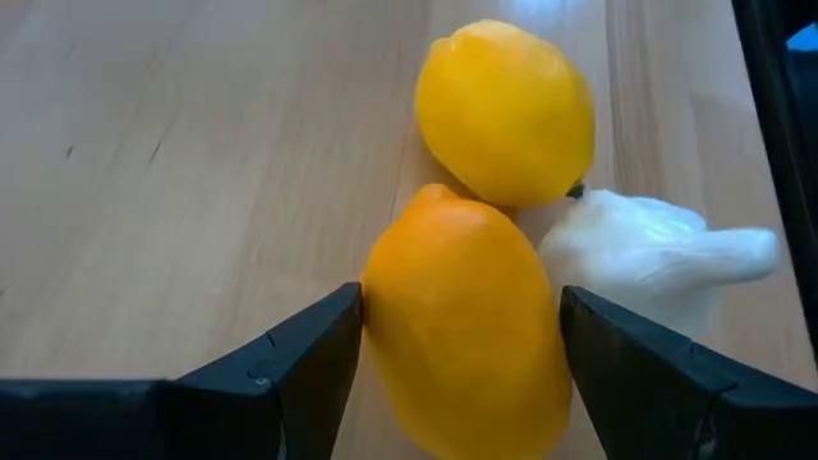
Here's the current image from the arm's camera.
The in-plane displacement between the gripper axis and the garlic bulb amounts to six centimetres to the right and one centimetre up.
Depth aside, aligning with the yellow lemon at (510, 109) needs a move of two centimetres to the right and five centimetres up.
Looking through the camera, the orange lemon at (467, 318) is about ten centimetres away.
